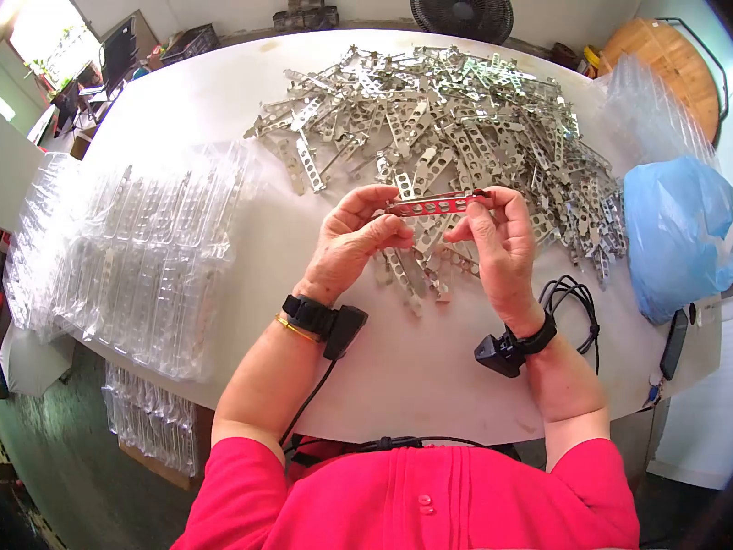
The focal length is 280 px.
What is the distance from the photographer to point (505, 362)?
0.993 ft

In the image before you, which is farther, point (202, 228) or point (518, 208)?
point (202, 228)

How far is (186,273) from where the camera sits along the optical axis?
337 mm

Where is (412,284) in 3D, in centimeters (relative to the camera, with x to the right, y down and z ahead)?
(6.4, 1.4, 38.7)

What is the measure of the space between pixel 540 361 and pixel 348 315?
0.802 feet

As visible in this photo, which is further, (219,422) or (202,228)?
(202,228)

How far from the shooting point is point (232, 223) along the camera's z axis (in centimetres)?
36.7

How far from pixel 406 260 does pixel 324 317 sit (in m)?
0.14

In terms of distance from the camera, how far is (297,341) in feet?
1.04

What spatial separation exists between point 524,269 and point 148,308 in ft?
1.61

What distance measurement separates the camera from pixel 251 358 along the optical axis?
12.12 inches

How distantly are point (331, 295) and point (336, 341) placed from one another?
5.7 centimetres

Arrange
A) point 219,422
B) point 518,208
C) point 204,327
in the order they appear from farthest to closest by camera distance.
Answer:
point 204,327
point 219,422
point 518,208

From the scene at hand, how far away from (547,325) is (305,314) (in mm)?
277

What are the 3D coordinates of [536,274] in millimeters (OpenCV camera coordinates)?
(267, 2, 384)

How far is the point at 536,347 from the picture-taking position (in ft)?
0.87

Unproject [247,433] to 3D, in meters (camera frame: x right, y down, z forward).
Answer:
(-0.141, 0.192, 0.276)

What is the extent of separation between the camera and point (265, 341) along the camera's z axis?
31.3 centimetres

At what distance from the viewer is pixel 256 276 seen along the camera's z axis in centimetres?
41.4

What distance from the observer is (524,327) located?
27.7 cm

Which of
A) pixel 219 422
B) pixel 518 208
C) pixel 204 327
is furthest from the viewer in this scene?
pixel 204 327

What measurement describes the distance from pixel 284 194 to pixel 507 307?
0.36 m
